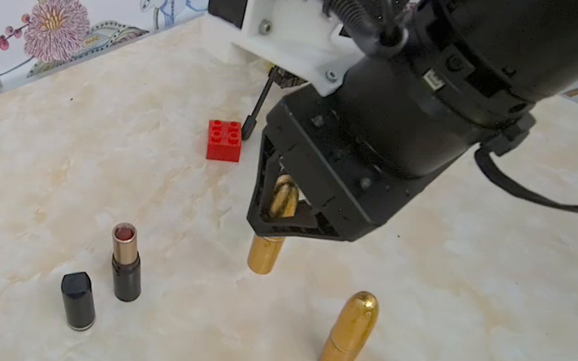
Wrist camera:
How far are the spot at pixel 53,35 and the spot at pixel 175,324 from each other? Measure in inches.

15.4 in

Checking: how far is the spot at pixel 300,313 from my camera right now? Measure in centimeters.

36.0 cm

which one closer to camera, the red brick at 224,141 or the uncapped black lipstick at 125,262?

the uncapped black lipstick

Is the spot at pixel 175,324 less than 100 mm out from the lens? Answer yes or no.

no

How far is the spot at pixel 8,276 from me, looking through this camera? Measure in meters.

0.316 m

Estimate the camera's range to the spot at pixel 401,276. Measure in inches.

16.0 in

